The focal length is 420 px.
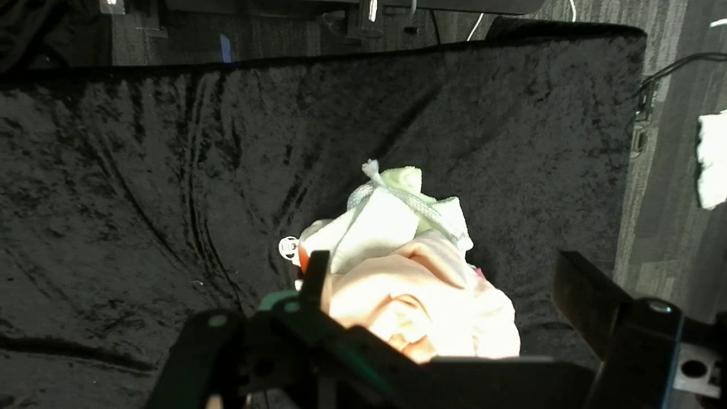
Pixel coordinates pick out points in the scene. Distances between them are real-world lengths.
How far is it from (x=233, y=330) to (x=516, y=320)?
58.6 centimetres

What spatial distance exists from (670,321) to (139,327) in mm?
570

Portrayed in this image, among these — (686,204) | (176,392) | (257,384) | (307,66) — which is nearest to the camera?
(176,392)

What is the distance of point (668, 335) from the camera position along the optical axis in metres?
0.10

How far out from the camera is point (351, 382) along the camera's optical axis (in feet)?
0.28

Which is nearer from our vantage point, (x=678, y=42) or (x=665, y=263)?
(x=678, y=42)

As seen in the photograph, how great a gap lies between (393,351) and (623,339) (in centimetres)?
5.2

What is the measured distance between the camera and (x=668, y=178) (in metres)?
1.67

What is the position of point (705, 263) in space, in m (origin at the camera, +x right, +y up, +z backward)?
(1.508, -0.248, -1.844)

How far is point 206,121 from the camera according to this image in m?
0.46

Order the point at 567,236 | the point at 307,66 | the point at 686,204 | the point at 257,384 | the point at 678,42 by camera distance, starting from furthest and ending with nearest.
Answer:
the point at 686,204 → the point at 678,42 → the point at 567,236 → the point at 307,66 → the point at 257,384

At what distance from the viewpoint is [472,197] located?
535mm

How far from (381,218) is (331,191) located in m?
0.07

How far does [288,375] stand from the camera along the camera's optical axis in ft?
0.38

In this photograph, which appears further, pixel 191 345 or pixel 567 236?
pixel 567 236

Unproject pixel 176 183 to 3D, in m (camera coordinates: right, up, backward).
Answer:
(-0.215, 0.027, -0.475)

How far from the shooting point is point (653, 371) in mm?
83

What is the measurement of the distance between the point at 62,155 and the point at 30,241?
0.11 meters

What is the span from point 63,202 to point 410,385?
518mm

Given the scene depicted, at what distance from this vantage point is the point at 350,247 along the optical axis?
1.511 feet

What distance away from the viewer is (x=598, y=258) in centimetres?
59.7

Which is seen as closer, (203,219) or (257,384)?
(257,384)

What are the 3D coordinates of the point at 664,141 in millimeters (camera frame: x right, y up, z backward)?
(1153, 255, -1605)
